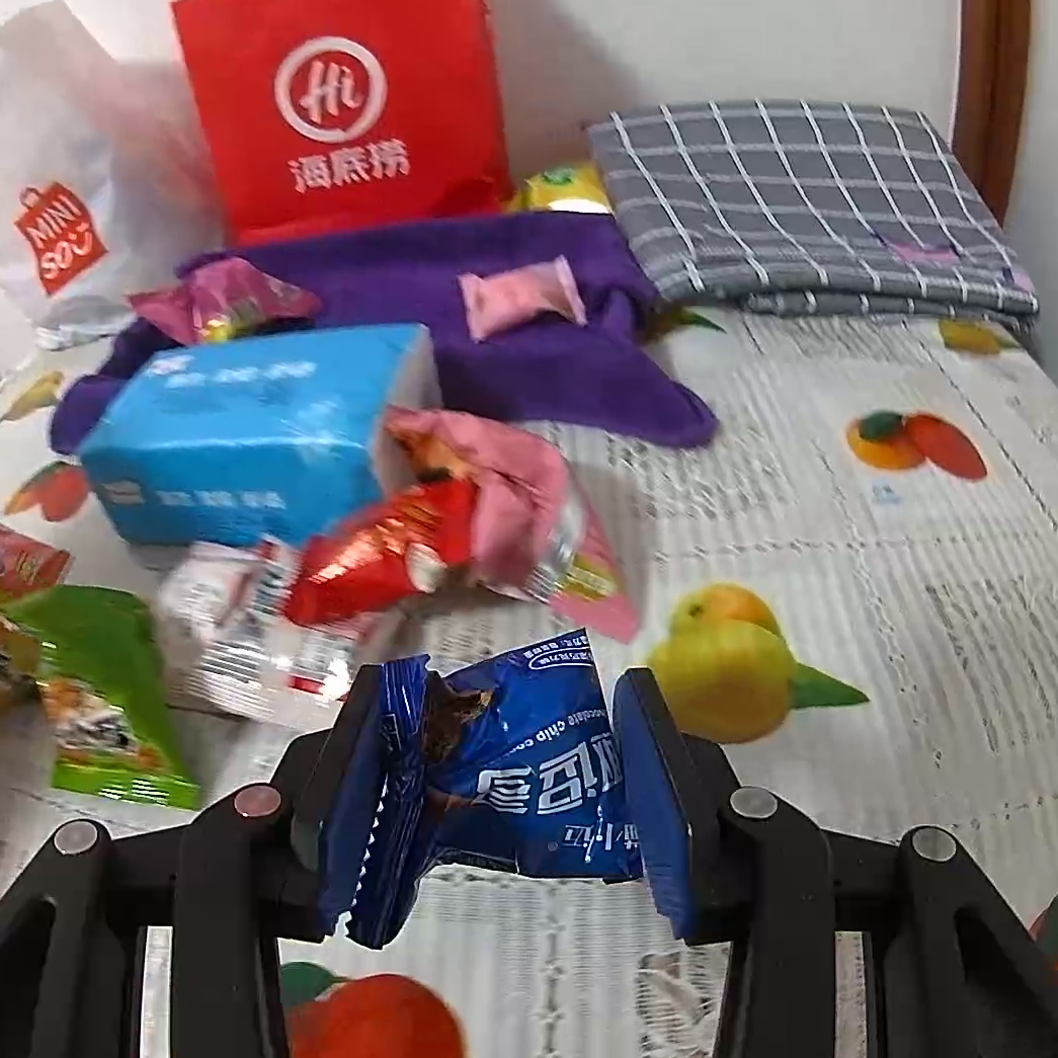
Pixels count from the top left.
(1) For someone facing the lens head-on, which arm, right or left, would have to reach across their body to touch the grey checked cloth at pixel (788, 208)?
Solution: Right.
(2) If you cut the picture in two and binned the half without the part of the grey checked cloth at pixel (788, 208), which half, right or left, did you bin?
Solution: Left.
